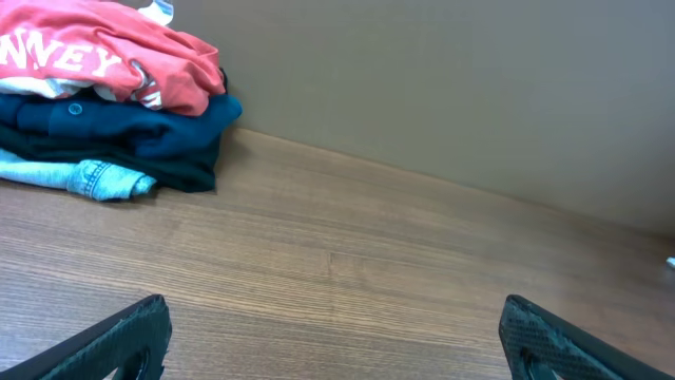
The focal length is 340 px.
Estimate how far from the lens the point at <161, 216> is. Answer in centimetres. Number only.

35

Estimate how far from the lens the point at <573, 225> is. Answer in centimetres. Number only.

68

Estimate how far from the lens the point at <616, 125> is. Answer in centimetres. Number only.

63

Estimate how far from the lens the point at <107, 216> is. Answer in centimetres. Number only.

33

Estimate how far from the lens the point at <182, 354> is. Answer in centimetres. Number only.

24

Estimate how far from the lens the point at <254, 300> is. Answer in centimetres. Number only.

30

